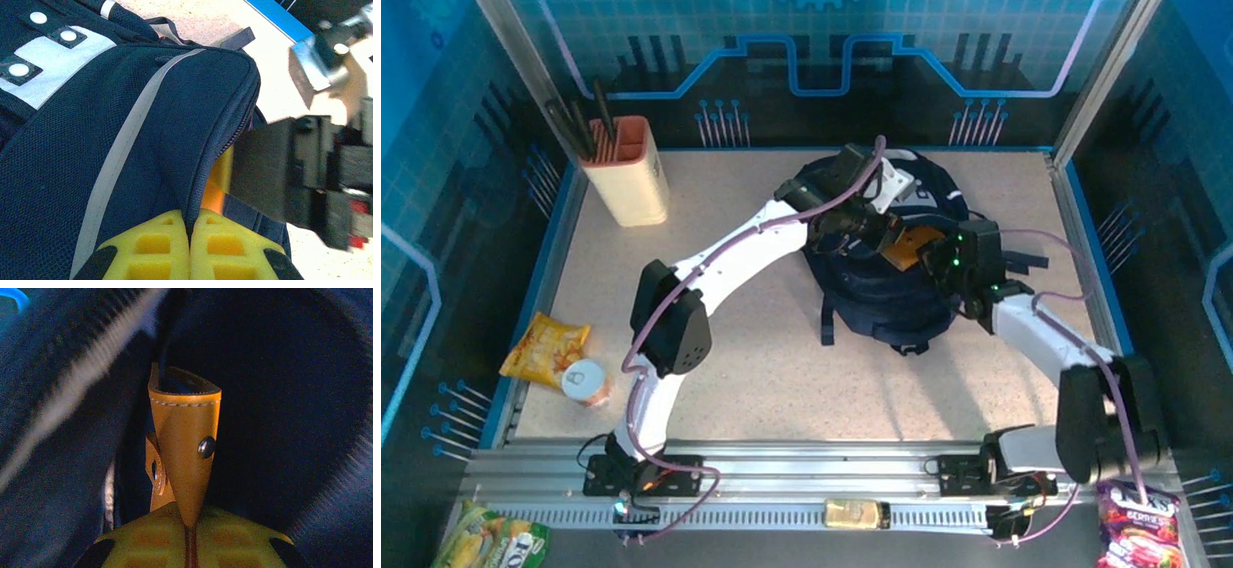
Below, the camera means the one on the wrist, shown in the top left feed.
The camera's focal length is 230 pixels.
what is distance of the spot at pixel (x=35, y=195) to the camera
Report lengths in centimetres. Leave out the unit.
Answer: 13.9
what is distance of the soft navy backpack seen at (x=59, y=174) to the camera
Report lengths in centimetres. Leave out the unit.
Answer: 14.7
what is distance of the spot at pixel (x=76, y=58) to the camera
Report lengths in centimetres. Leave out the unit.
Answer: 20.7
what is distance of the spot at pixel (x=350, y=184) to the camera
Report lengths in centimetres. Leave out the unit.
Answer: 9.3
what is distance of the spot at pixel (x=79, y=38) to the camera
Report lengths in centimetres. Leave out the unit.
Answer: 22.5
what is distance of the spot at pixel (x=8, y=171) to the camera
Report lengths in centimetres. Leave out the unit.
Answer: 14.1
